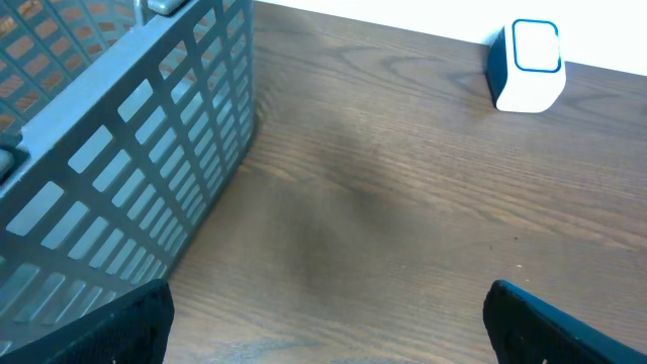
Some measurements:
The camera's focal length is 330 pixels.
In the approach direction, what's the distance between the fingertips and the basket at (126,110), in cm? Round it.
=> 10 centimeters
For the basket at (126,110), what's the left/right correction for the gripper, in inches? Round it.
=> Left: 4 inches
